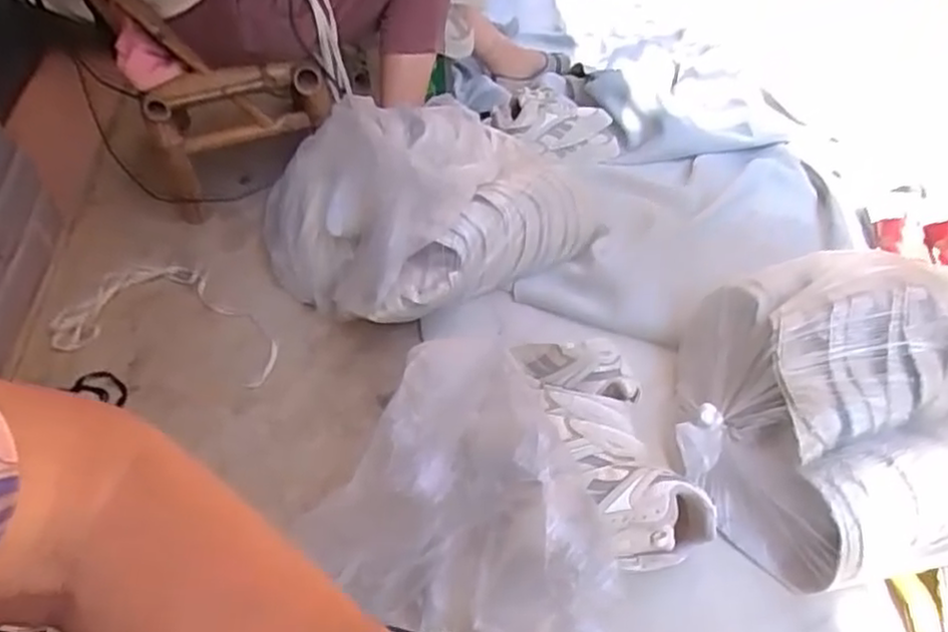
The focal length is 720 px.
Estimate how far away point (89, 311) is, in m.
1.079
